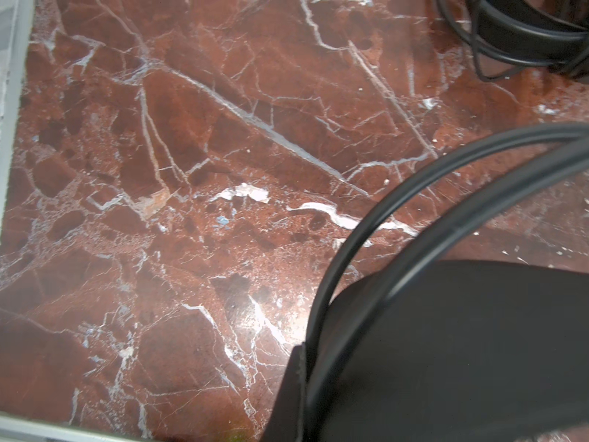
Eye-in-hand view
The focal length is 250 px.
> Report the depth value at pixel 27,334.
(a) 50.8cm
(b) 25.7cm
b
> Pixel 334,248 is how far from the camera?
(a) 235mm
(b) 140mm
a
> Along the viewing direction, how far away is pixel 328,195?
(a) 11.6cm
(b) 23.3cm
b
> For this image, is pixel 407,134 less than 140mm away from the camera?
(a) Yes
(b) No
b
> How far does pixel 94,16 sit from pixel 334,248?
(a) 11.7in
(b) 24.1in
a
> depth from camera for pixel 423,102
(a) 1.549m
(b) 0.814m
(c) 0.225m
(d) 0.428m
c
